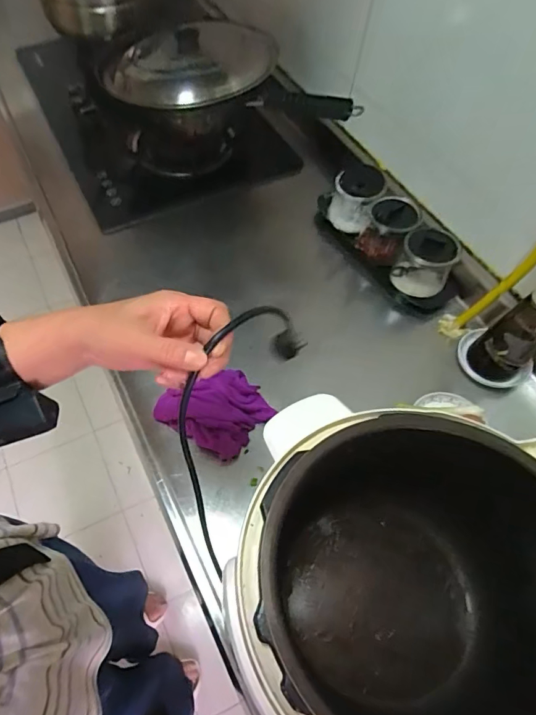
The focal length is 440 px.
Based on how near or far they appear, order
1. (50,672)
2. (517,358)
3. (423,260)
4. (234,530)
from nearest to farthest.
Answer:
(50,672) < (234,530) < (517,358) < (423,260)

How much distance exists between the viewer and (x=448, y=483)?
48.1 cm

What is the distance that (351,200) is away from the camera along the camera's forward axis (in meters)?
0.835

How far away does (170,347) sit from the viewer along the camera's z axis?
0.326 meters

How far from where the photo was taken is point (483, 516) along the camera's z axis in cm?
46.3

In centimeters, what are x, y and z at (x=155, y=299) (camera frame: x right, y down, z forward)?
(-9.4, -4.1, 34.9)

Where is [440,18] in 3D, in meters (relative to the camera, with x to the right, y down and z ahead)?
(0.314, -0.636, 1.009)

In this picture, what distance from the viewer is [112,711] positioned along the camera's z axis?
1.347ft

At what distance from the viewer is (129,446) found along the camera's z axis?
1.407 meters

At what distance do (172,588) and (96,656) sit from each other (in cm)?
93.9

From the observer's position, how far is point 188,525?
52.9 cm

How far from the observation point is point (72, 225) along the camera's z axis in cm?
86.9

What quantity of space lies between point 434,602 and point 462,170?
43.00 inches

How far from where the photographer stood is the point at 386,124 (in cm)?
129.8

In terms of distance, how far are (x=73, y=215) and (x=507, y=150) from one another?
0.952 meters

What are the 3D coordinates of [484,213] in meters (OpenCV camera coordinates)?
(0.539, -0.347, 1.296)

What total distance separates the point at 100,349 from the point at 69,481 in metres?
1.247

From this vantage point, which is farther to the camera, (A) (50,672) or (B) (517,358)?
(B) (517,358)

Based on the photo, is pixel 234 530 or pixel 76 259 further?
pixel 76 259

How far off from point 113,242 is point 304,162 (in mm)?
431

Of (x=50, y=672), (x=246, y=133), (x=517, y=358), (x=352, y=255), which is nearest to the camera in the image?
(x=50, y=672)

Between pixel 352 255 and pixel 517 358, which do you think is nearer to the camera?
pixel 517 358

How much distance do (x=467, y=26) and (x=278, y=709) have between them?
3.712ft
